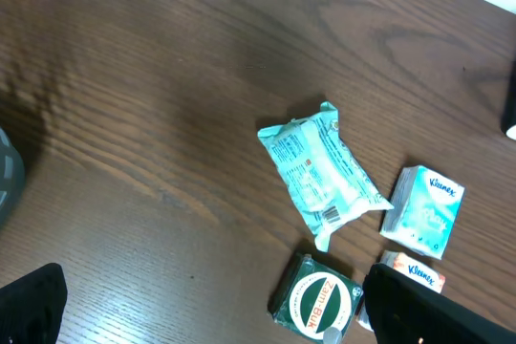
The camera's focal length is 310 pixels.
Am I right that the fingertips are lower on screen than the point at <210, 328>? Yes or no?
No.

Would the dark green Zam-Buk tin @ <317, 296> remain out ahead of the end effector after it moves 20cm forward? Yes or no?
no

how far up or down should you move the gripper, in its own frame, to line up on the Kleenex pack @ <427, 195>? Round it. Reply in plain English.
The gripper should go 7cm down.

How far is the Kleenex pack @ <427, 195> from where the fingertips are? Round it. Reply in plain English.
Distance is 28cm.

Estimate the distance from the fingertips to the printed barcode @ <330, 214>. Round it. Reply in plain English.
roughly 21cm

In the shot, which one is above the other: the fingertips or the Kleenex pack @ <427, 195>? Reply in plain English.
In the shot, the Kleenex pack @ <427, 195> is above the fingertips.

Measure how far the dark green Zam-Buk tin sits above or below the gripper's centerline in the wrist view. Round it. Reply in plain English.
I'd say 14cm down.

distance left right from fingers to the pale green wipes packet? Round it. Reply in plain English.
11cm to the right or so.

